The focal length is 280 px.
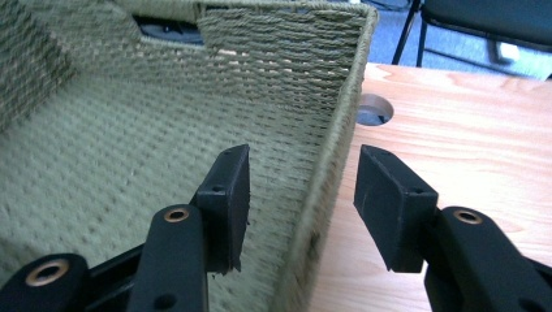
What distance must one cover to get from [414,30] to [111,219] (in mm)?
1599

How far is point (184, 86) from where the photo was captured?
32.7 cm

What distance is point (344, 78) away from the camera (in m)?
0.261

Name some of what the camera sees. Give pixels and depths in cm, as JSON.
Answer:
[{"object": "basket", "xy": [130, 150], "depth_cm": 28.1}, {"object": "bench", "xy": [469, 130], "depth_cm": 26.7}]

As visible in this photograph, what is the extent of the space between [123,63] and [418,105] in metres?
0.333

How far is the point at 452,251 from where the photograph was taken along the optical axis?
0.203 ft

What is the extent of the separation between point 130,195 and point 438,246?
24.6 centimetres

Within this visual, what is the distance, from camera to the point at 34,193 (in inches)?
10.14

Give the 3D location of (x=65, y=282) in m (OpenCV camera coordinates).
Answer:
(-0.039, 0.024, 0.052)

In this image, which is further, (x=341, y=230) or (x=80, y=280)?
(x=341, y=230)

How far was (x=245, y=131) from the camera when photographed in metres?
0.285

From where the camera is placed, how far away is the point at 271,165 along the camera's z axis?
259mm

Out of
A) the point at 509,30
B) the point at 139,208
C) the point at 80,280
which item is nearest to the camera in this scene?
the point at 80,280

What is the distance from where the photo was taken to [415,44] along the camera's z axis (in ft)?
4.357

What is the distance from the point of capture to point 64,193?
255 mm

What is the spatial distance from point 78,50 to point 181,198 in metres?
0.240

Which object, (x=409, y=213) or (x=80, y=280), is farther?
(x=409, y=213)

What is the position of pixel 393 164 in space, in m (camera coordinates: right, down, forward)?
(0.037, 0.003, 0.089)
